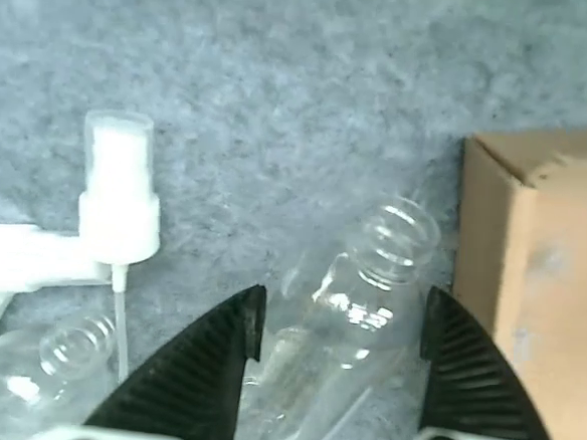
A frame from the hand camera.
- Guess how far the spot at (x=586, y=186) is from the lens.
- 134 millimetres
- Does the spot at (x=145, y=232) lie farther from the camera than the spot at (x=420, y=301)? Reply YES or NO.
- NO
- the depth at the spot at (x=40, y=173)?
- 145 millimetres
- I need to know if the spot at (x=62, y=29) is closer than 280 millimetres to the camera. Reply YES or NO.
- YES
